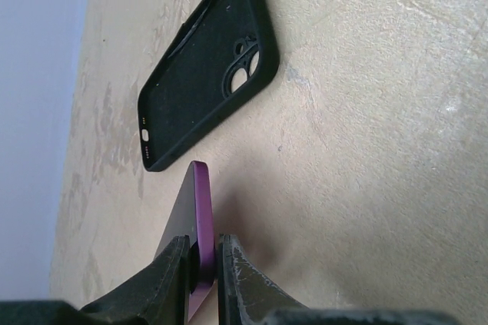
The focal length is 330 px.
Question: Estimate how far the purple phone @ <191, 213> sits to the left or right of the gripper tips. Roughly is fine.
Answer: 7 millimeters left

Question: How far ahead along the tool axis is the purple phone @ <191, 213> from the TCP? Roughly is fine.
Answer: 11 millimeters

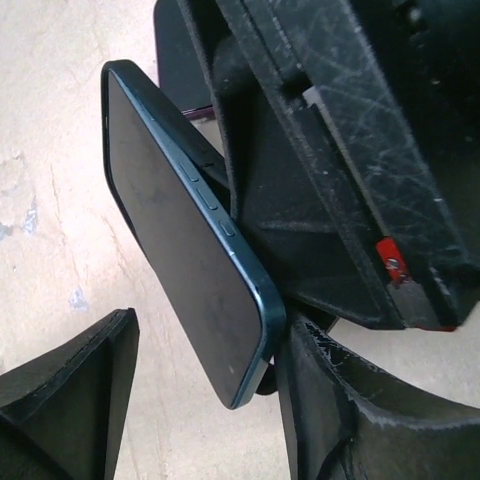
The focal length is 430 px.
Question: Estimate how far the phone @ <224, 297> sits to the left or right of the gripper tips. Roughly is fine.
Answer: 6 millimeters right

